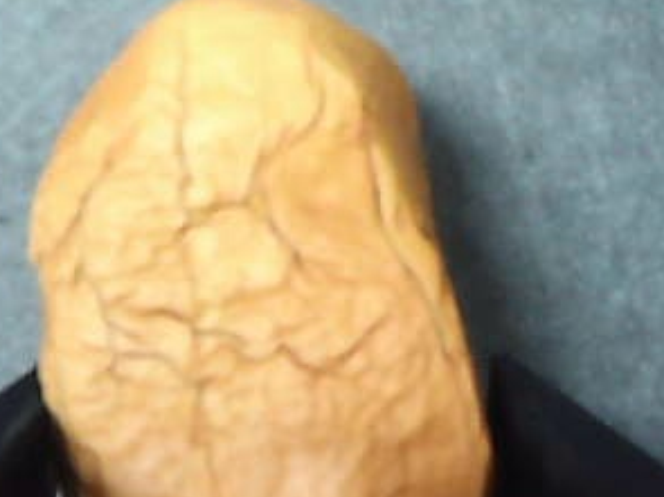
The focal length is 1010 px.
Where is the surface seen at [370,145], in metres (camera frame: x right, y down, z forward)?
(0.004, -0.011, 0.107)

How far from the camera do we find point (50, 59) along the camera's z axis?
16.2 cm

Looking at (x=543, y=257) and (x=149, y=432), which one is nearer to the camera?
(x=149, y=432)

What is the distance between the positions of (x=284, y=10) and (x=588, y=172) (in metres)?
0.064

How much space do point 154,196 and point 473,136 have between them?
2.73 inches

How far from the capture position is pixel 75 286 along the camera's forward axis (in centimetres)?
10.3

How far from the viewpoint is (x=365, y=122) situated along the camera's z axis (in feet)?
0.354

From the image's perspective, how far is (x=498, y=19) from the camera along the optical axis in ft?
0.528

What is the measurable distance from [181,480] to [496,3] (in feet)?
0.317

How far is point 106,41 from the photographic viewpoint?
0.162m

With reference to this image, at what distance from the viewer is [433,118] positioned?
159 mm

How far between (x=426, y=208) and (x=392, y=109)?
0.012 m

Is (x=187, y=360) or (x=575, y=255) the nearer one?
(x=187, y=360)

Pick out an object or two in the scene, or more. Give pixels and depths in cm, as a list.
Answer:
- potato [255,360]: 10.0 cm

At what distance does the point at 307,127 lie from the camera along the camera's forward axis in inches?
4.17

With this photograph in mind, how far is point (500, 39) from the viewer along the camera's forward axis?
0.526 ft

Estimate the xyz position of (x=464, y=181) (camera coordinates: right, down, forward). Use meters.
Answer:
(0.020, -0.010, 0.157)
